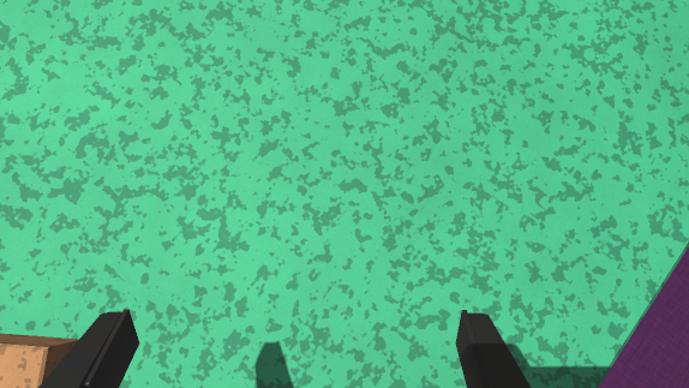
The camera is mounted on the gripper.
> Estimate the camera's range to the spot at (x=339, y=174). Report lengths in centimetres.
17.2
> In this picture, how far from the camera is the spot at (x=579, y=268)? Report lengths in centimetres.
16.7
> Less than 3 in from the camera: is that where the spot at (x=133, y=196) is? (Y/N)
N
